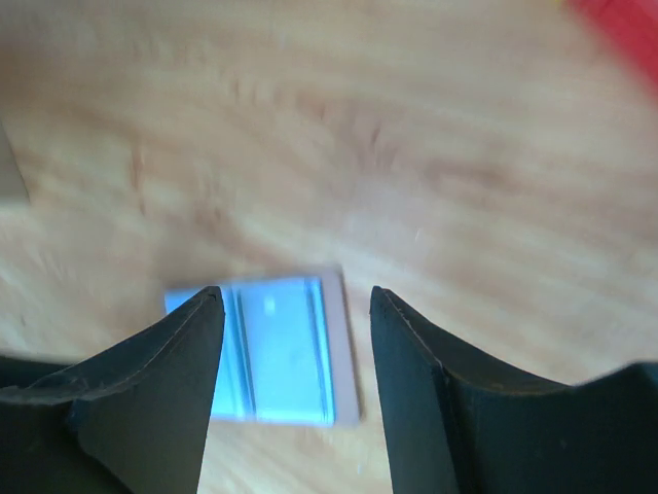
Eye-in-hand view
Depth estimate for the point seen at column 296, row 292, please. Around 30 centimetres
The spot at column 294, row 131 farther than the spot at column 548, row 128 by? Around 6 centimetres
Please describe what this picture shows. Two dark gripper fingers are positioned above a wooden surface, with a light blue rectangular object between them and a partly visible red object in the upper right corner.
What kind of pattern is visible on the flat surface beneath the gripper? Wood grain
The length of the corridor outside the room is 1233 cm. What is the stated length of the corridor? The stated length of the corridor is 1233 cm.
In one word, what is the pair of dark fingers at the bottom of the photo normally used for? Grasping
